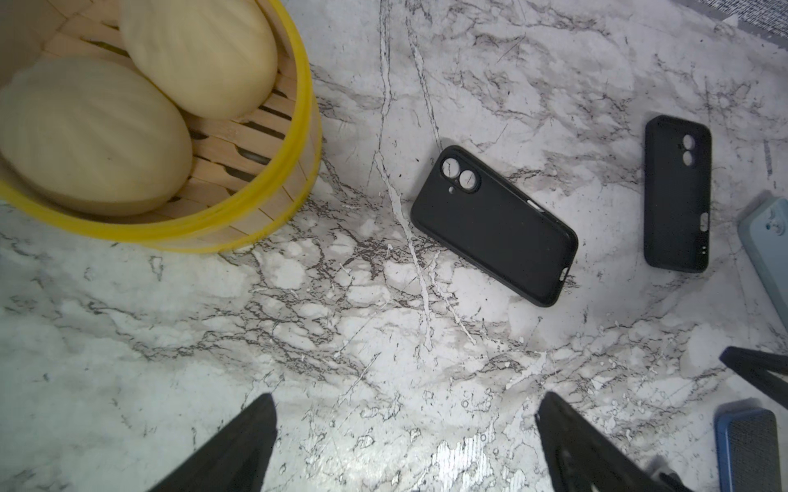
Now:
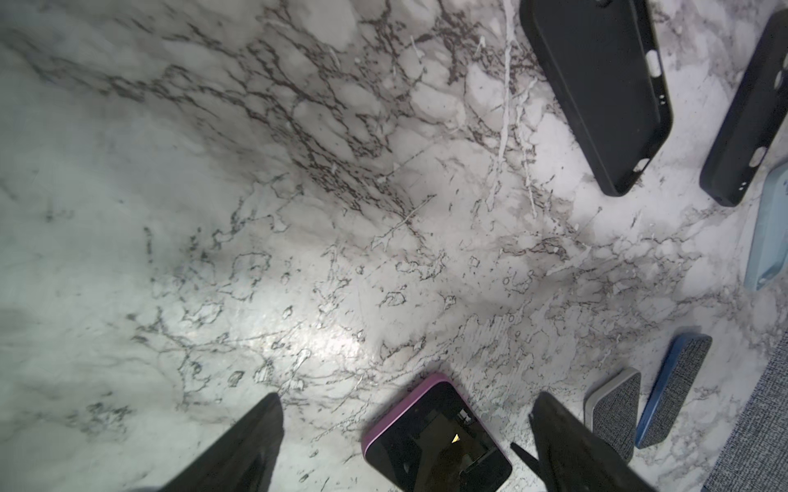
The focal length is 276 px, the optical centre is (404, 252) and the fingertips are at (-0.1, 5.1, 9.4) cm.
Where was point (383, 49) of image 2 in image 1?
[323, 278]
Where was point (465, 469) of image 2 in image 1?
out of view
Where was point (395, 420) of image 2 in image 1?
out of view
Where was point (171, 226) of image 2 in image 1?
[206, 422]
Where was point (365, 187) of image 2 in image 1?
[326, 363]
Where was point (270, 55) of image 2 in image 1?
[257, 306]
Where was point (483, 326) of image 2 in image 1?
[456, 450]
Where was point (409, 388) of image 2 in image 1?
out of view
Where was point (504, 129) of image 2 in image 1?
[423, 291]
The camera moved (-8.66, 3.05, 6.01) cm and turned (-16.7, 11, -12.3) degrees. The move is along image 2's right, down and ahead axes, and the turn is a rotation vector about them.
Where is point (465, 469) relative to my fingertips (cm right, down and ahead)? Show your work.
Same point in image 1: out of view, so can't triangulate
Depth ≈ 21.0 cm
Right of the camera ≈ 4.6 cm
Down from the camera ≈ 15.5 cm
Offset = (right, down, depth) - fingertips = (4.6, 15.5, 21.0) - (-0.1, 5.1, 9.4) = (4.7, 10.4, 11.6) cm
Between the fingers? no
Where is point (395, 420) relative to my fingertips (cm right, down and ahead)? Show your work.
Same point in image 1: out of view, so can't triangulate
Depth ≈ 17.4 cm
Right of the camera ≈ -0.6 cm
Down from the camera ≈ 10.0 cm
Offset = (right, down, depth) - fingertips = (-0.6, 10.0, 17.4) - (-0.1, 5.1, 9.4) = (-0.5, 4.9, 8.0) cm
Between the fingers? no
